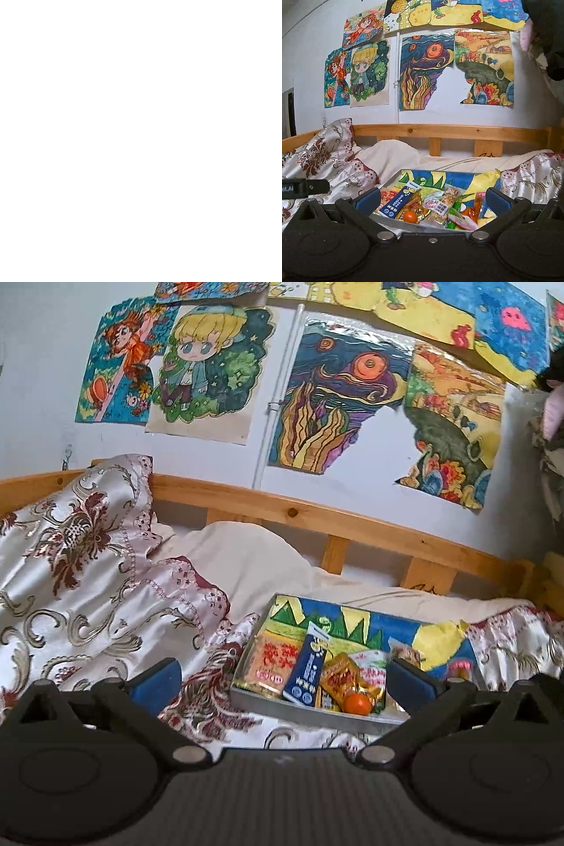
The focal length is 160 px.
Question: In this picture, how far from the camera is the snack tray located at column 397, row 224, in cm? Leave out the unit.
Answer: 35.2

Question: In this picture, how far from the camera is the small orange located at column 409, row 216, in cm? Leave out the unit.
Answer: 34.2

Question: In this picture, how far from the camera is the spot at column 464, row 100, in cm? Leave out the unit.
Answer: 67.7

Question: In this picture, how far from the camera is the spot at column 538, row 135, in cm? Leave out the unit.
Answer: 54.6

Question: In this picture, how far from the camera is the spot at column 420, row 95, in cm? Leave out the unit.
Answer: 72.9

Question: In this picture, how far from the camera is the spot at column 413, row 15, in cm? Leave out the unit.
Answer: 63.3

